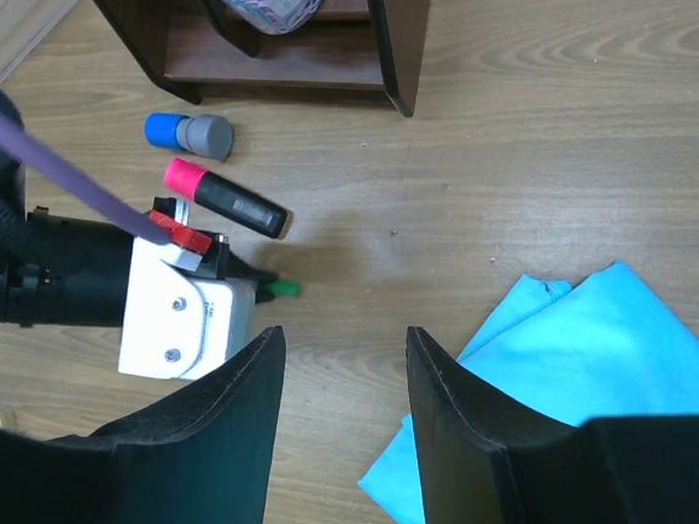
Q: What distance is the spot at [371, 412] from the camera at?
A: 33.7 cm
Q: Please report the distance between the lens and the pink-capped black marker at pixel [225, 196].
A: 36.4 cm
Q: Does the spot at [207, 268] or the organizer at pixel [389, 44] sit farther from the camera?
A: The organizer at pixel [389, 44]
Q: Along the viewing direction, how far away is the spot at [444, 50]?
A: 33.1 cm
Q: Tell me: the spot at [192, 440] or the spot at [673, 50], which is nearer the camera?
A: The spot at [192, 440]
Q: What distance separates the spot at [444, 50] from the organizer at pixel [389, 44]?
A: 8.8 cm
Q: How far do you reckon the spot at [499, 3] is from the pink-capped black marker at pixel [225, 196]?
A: 23.7 cm
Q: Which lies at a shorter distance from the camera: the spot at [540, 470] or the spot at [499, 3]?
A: The spot at [540, 470]
